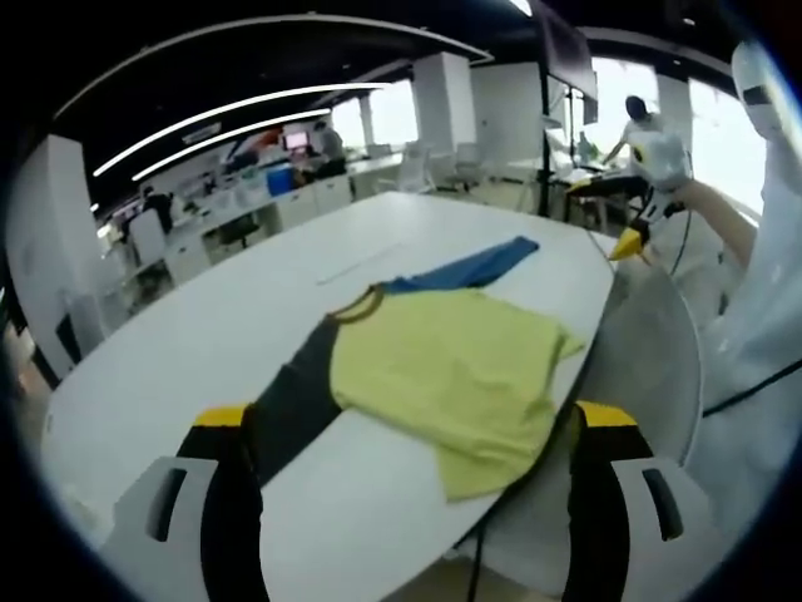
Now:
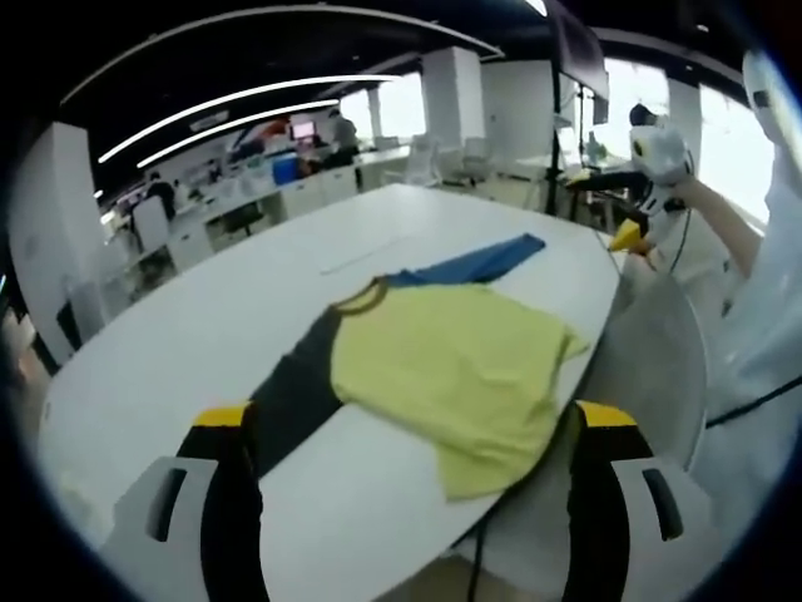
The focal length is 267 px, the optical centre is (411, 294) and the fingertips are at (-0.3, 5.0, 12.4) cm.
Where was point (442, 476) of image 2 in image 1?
[442, 478]
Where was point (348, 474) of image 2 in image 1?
[350, 478]
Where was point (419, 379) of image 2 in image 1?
[416, 383]
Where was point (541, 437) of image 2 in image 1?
[539, 436]
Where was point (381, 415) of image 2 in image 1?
[380, 420]
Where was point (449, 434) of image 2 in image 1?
[447, 436]
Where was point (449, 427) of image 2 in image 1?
[447, 429]
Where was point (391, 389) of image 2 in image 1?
[389, 394]
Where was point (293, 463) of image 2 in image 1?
[296, 469]
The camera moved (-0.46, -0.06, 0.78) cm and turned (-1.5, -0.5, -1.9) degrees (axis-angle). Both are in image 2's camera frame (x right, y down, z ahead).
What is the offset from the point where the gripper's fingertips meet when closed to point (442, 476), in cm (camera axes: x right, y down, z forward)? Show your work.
Same point in image 1: (442, 478)
Lens distortion: too large to triangulate
Estimated depth ≈ 23.7 cm
Right of the camera ≈ 3.4 cm
Down from the camera ≈ 19.7 cm
From the fingertips = (right, down, depth) - fingertips = (3.4, 19.7, 23.7) - (-0.3, 5.0, 12.4) = (3.7, 14.7, 11.3) cm
Between the fingers? no
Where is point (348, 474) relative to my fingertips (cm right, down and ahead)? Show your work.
Same point in image 1: (350, 478)
Lens distortion: too large to triangulate
Estimated depth ≈ 24.6 cm
Right of the camera ≈ -7.1 cm
Down from the camera ≈ 20.5 cm
From the fingertips = (right, down, depth) - fingertips = (-7.1, 20.5, 24.6) - (-0.3, 5.0, 12.4) = (-6.8, 15.5, 12.2) cm
Between the fingers? no
